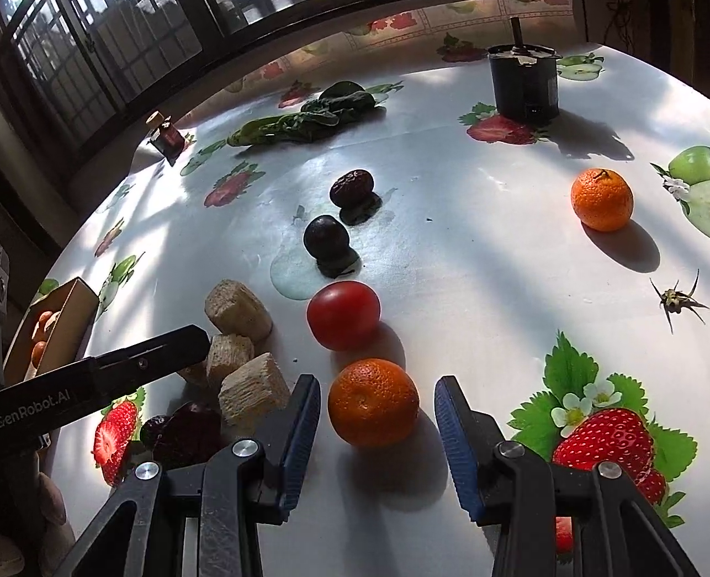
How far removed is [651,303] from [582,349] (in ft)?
0.149

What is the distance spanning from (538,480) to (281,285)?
168mm

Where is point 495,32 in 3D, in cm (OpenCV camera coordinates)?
(20.3, -38.6, 36.8)

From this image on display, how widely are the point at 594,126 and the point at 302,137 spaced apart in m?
0.281

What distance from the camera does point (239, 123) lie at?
49.9 cm

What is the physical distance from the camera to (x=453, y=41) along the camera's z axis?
0.397 metres

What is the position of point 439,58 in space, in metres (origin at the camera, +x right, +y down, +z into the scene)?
(0.117, -0.333, 0.397)

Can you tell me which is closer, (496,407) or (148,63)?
(496,407)

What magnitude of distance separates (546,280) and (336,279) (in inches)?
4.28

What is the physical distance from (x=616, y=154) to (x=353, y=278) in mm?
207

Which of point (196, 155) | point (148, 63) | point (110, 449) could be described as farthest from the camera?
point (148, 63)

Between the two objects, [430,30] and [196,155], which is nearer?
[430,30]

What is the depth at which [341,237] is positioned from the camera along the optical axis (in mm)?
186

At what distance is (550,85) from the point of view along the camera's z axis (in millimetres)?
202

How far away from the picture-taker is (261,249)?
22.8 centimetres

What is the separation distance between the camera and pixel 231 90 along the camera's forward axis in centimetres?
54.5

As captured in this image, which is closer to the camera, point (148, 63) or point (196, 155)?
point (196, 155)

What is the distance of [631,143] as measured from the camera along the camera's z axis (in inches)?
6.89

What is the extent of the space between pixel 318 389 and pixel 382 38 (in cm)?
53.4

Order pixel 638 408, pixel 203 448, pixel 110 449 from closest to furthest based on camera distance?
pixel 638 408 → pixel 203 448 → pixel 110 449

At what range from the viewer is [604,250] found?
0.442ft

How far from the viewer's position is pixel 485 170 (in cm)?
20.3

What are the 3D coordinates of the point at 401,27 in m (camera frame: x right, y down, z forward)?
(0.064, -0.405, 0.408)
